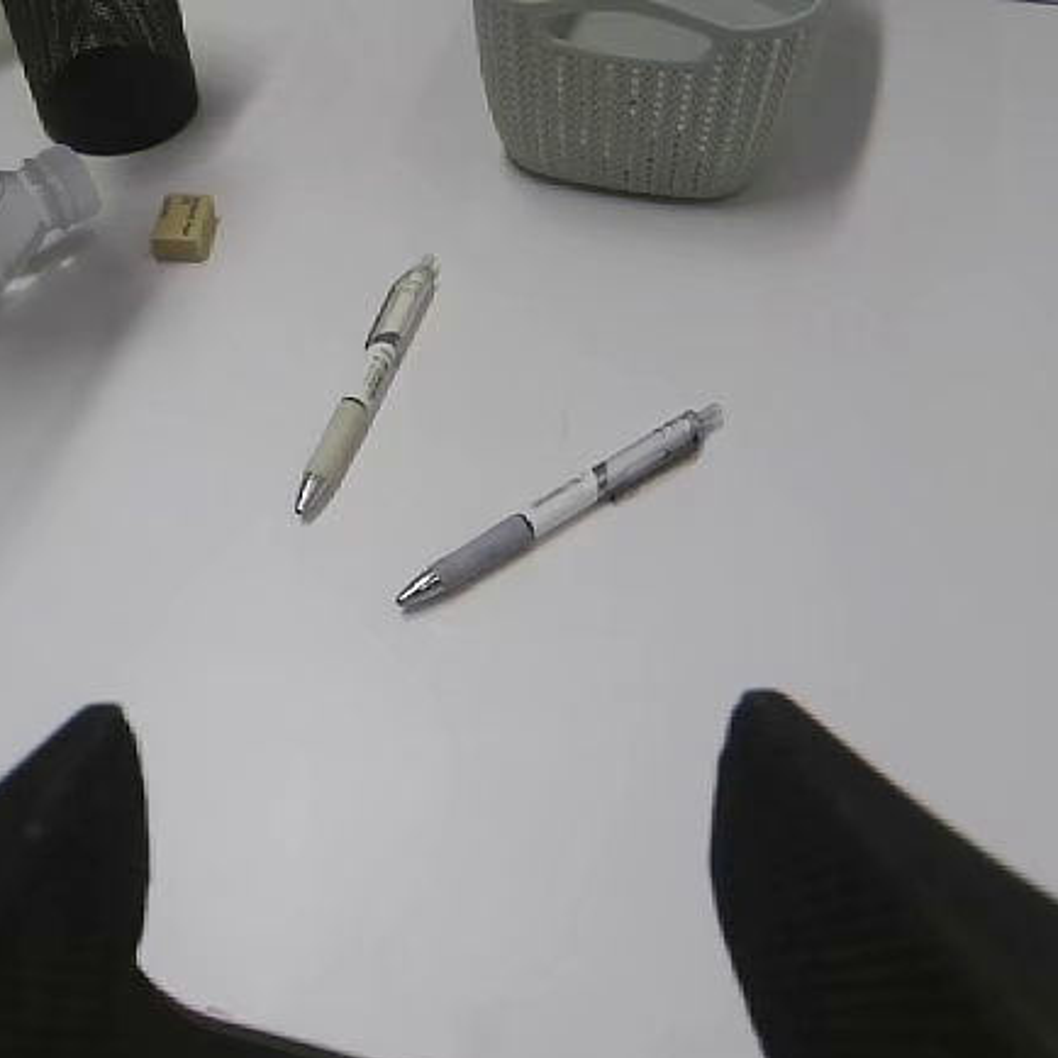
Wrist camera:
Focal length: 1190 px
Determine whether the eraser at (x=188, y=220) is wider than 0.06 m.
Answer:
no
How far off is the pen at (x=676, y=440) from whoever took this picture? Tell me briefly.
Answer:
Approximately 0.430 m.
